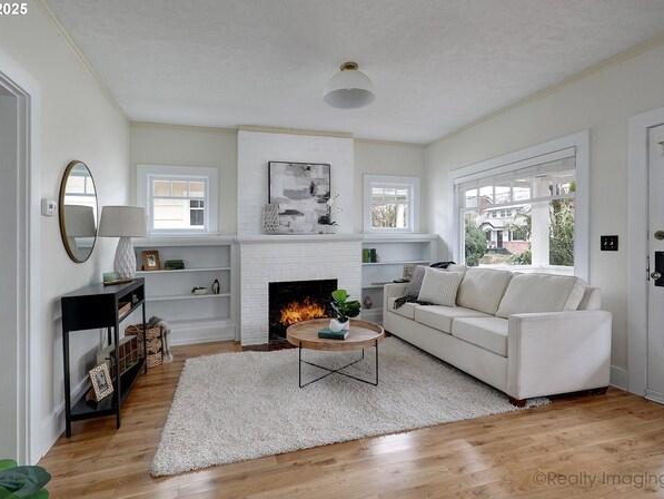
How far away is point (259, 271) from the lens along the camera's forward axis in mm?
4435

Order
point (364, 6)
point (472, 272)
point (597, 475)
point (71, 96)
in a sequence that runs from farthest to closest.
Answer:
1. point (472, 272)
2. point (71, 96)
3. point (364, 6)
4. point (597, 475)

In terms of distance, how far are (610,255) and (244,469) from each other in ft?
10.5

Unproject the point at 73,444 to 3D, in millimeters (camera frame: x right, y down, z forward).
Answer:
(-1566, 1184, 2221)

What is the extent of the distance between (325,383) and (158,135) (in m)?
3.58

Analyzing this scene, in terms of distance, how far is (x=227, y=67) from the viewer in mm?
3058

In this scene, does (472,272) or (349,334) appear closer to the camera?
(349,334)

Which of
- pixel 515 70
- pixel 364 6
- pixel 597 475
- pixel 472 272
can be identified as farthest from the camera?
pixel 472 272

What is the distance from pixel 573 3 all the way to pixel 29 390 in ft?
12.7

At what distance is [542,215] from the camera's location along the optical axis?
3.82 meters

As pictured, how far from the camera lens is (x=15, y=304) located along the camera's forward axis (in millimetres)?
1924

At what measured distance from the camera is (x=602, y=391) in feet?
9.49

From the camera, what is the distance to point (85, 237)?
112 inches

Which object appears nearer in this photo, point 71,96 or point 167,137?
point 71,96

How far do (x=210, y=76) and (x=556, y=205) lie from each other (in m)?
3.51

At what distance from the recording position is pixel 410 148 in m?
5.55

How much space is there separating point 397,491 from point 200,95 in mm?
3662

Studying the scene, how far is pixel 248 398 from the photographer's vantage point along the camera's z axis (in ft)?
9.15

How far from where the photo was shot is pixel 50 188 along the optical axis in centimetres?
231

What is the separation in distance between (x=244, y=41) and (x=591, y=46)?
8.49 feet

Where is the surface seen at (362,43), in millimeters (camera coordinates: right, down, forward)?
(220, -1506, 2681)

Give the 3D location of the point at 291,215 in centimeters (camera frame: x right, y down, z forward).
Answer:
(-52, -44, 477)

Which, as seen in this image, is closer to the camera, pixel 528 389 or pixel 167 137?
pixel 528 389
